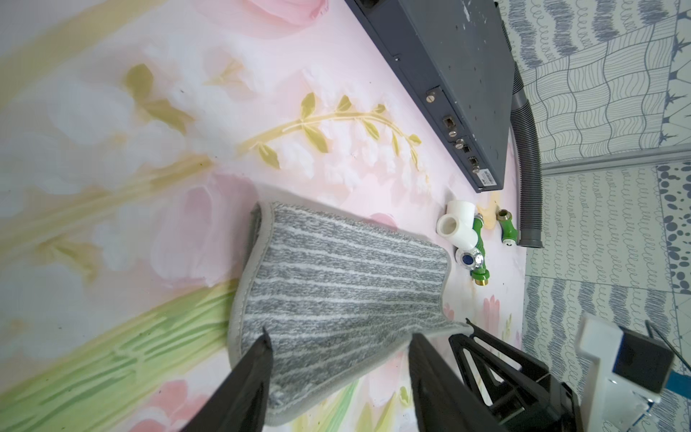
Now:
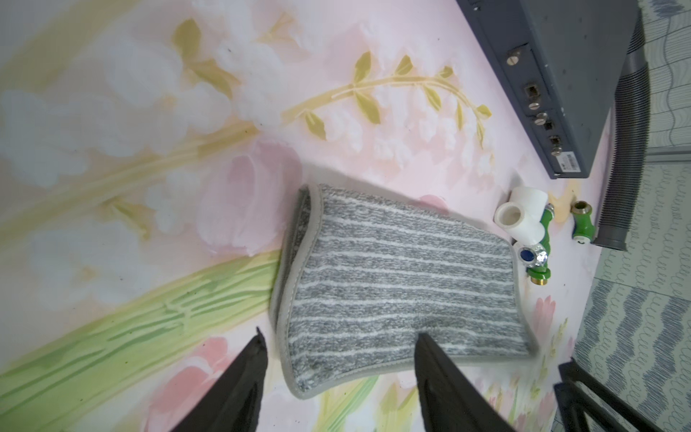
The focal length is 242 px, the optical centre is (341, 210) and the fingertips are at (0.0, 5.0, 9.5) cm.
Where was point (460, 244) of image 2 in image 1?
[403, 260]
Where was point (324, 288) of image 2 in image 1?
[277, 303]
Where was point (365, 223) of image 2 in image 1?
[316, 235]
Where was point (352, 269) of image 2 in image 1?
[304, 282]
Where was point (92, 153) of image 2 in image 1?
[32, 192]
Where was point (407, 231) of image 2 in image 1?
[356, 246]
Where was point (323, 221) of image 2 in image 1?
[274, 229]
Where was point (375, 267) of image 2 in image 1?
[328, 281]
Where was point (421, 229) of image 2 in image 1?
[369, 245]
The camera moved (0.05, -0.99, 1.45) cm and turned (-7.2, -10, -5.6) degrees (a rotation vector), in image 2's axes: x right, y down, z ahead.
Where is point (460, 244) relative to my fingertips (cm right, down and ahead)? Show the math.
Match in image 1: (403, 260)
Lens distortion: small, but non-square pixels can throw off triangulation
Estimated depth ~ 24.2 cm
Right of the camera ~ 11.9 cm
Down from the camera ~ 3.2 cm
Offset = (right, down, depth) - fingertips = (11.9, 3.2, 24.2) - (0.0, 5.0, 9.5) = (11.9, -1.8, 14.7) cm
Is that point where the fingertips would close? no
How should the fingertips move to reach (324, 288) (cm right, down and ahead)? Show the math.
Match in image 1: (277, 303)
Lens distortion: small, but non-square pixels can throw off triangulation
Estimated depth ~ 17.3 cm
Right of the camera ~ -1.2 cm
Down from the camera ~ 5.2 cm
Offset = (right, down, depth) - fingertips = (-1.2, 5.2, 17.3) - (0.0, 5.0, 9.5) = (-1.2, 0.2, 7.8) cm
Is that point where the fingertips would close? no
